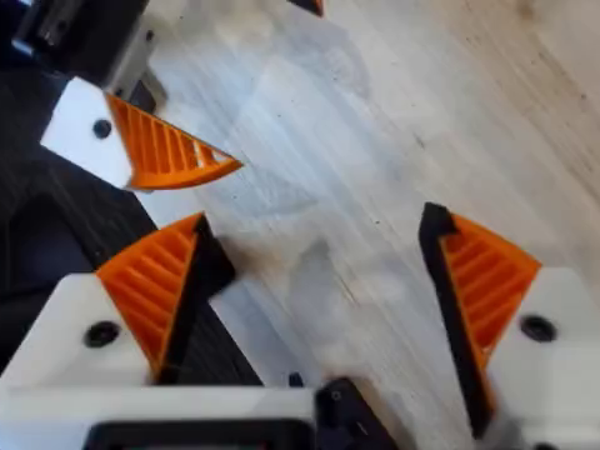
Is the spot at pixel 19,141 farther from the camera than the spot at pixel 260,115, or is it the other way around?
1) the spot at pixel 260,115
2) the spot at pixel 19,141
2
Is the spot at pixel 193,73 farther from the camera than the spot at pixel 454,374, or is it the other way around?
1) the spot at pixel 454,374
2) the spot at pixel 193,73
2
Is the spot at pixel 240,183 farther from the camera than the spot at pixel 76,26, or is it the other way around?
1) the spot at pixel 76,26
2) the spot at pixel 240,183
2
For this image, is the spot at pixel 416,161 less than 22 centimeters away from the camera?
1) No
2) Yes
1
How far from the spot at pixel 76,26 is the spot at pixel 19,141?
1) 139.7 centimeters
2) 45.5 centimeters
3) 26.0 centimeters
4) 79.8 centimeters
1
